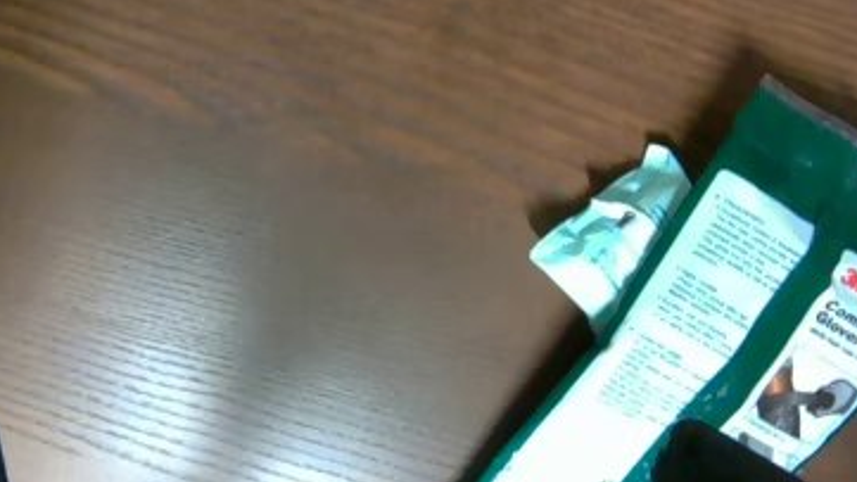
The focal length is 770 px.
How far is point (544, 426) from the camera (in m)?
0.364
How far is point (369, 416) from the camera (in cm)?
39.5
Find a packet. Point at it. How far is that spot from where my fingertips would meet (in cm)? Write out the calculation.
Where the fingertips would meet: at (313, 462), depth: about 9.5 cm
Packet: at (589, 255), depth: about 35.9 cm
Ahead = object depth - fingertip depth = 35.9 - 9.5 = 26.4 cm
Right of the fingertips: about 12.6 cm
Down from the fingertips: about -0.3 cm
Total distance = sqrt(ahead^2 + right^2 + down^2) = sqrt(26.4^2 + 12.6^2 + (-0.3)^2) = 29.3 cm
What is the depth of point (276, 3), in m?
0.363
